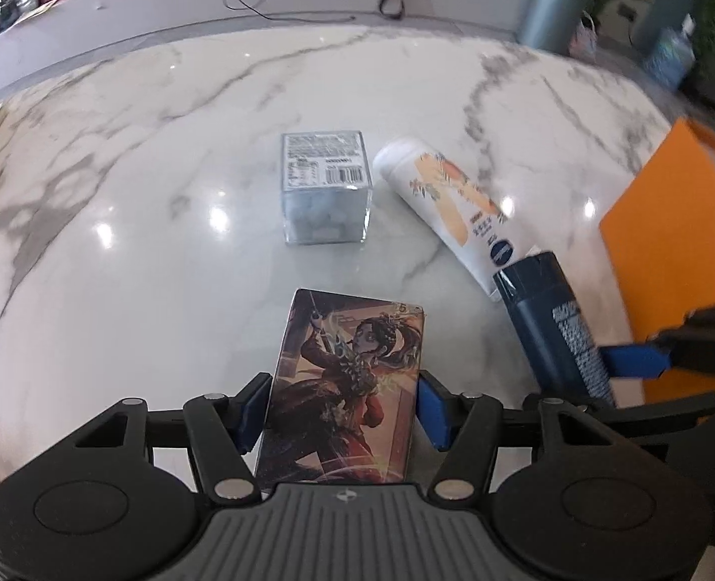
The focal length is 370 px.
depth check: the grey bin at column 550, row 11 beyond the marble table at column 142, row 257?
yes
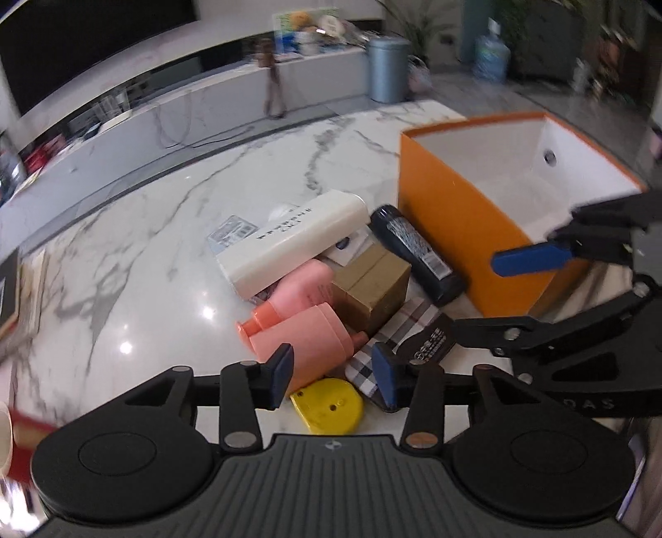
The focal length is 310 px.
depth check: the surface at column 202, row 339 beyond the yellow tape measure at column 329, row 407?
yes
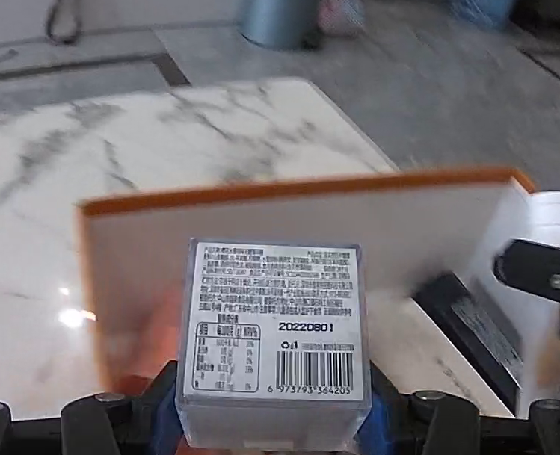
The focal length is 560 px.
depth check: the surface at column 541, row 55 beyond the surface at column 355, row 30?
yes
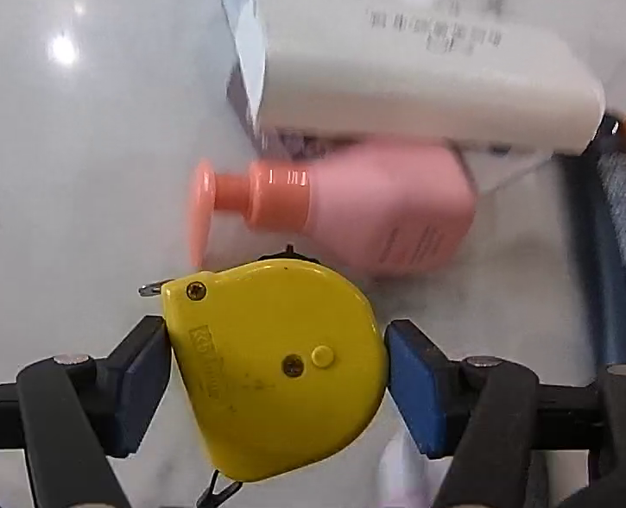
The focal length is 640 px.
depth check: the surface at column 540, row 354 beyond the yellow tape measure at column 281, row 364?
yes
